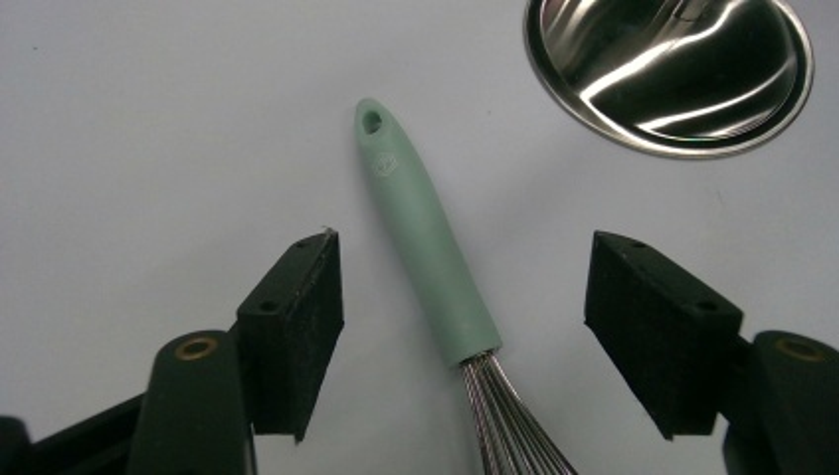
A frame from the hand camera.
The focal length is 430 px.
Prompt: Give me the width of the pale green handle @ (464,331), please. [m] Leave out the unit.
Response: 0.021

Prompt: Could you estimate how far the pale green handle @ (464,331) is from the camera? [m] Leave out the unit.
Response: 0.147

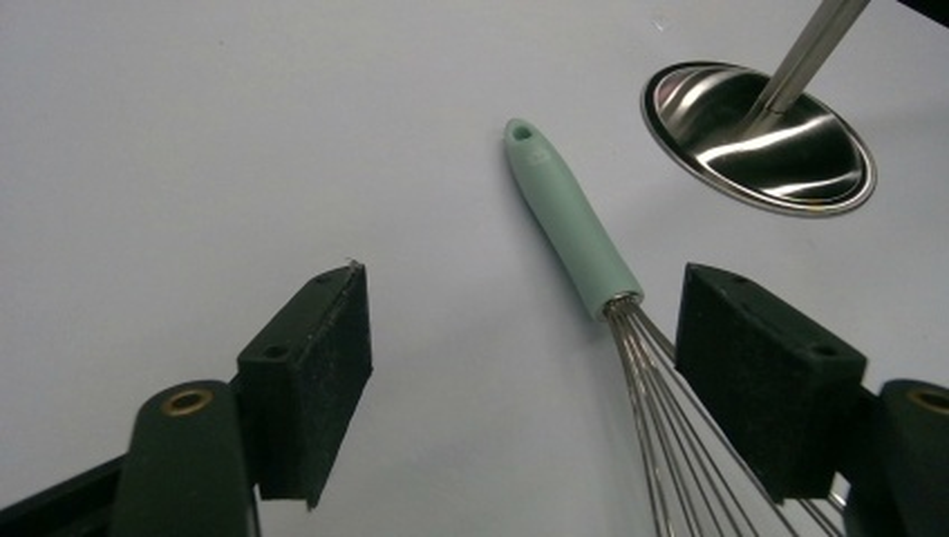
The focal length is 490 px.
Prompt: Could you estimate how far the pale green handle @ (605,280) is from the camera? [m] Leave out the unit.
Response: 0.187

